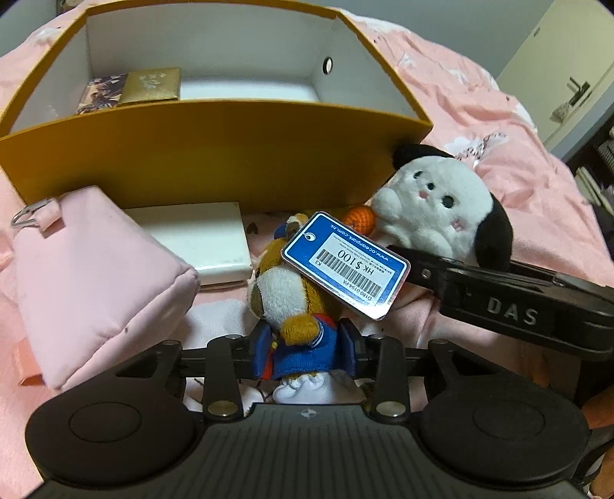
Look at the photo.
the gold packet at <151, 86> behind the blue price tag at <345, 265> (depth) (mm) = 78
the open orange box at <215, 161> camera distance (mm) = 159
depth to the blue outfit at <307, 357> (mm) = 117
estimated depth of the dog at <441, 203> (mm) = 138
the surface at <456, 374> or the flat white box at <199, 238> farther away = flat white box at <199, 238>
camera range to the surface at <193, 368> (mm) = 83
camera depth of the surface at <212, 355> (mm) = 83
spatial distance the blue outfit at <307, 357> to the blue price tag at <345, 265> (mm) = 44
